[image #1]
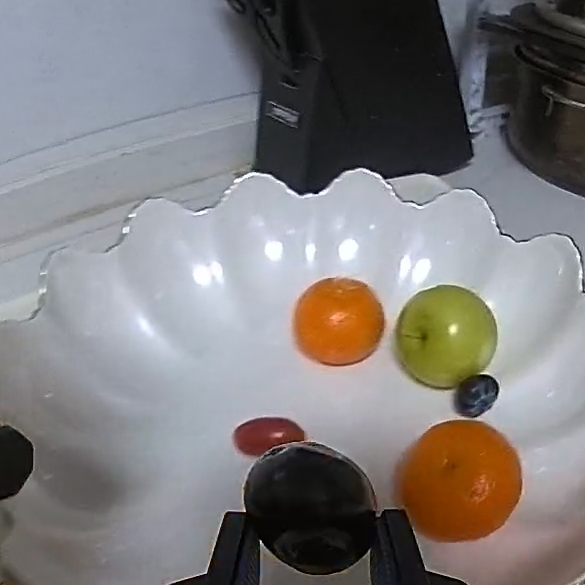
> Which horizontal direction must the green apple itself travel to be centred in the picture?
Left.
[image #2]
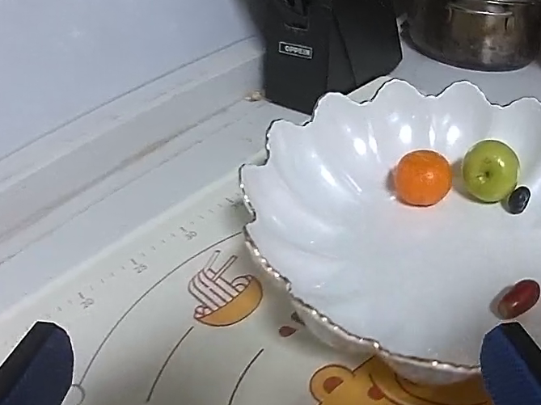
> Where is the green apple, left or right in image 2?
Right.
